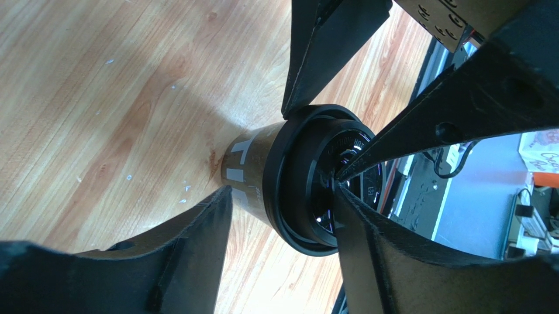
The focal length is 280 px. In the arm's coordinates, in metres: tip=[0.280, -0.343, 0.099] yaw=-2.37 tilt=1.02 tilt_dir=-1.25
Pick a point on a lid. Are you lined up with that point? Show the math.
Lid: pixel (308, 183)
Where the gripper would land if lowered straight down: (282, 195)
Error right in the picture ≈ 0.004 m
Error up in the picture ≈ 0.009 m
Picture right, in the arm's axes = (cos(yaw), sin(yaw)) = (cos(-2.37), sin(-2.37)) = (-0.717, -0.697)
Picture up, in the arm's axes = (-sin(yaw), cos(yaw)) = (0.697, -0.717)
Move = error right * picture right + error up * picture up = 0.004 * (-0.717, -0.697) + 0.009 * (0.697, -0.717) = (0.003, -0.009) m
Goal = tip + move = (0.280, -0.343) + (0.003, -0.009) = (0.283, -0.352) m
Distance to move = sqrt(0.003^2 + (-0.009)^2) = 0.009 m
Lined up (within 0.02 m)? 0.009 < 0.02, so yes
